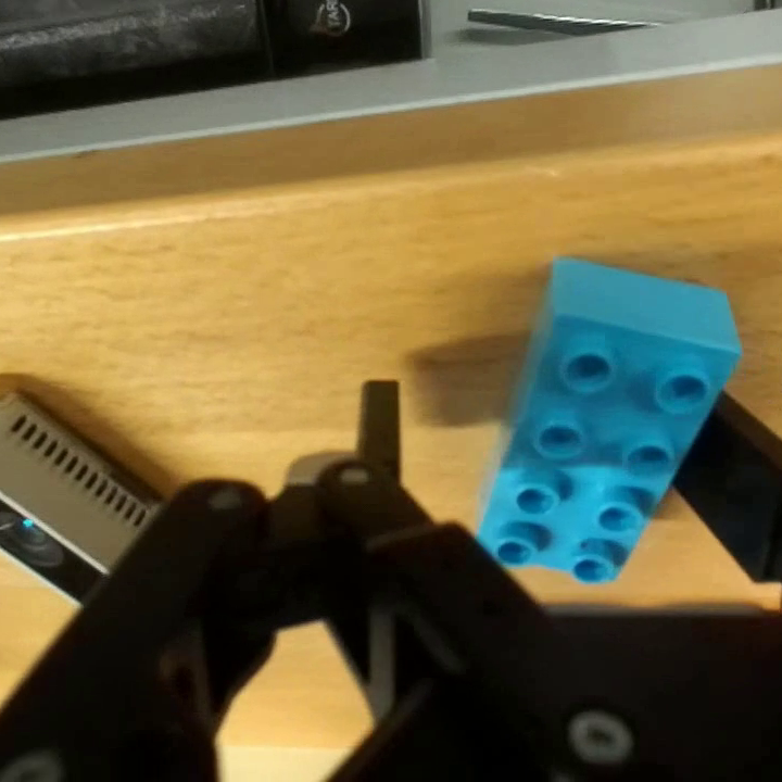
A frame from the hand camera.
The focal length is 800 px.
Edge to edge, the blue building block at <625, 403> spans 34 mm.
